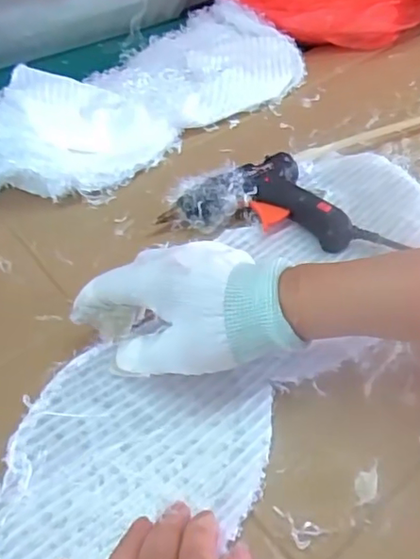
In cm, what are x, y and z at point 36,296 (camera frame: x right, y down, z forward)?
(-11.8, 1.1, 40.4)

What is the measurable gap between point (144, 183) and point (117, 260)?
0.088 meters

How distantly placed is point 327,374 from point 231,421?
0.064 meters

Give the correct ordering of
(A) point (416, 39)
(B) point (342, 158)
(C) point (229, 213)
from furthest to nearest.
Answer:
(A) point (416, 39) > (B) point (342, 158) > (C) point (229, 213)

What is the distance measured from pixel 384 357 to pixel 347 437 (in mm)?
57

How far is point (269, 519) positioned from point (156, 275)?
13.5cm

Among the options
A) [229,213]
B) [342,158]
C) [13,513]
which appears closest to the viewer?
[13,513]

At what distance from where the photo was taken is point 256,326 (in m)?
0.301

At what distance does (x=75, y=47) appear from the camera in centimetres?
66.2

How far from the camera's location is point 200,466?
317mm

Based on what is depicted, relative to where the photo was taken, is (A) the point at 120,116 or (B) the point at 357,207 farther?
(A) the point at 120,116

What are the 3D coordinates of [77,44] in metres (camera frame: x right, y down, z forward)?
(-0.156, -0.278, 0.668)

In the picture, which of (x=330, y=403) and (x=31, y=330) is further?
(x=31, y=330)

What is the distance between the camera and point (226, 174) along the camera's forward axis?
1.463ft

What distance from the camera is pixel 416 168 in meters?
0.478

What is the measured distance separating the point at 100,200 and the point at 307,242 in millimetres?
170

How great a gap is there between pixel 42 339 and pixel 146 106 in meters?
0.244

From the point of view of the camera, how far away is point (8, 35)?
620 mm

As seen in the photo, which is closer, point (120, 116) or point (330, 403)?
point (330, 403)

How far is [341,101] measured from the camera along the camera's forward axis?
0.557m

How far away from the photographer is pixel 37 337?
0.382 metres

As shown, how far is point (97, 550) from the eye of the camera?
0.295 meters

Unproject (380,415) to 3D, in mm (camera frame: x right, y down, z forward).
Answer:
(97, 77, 333)
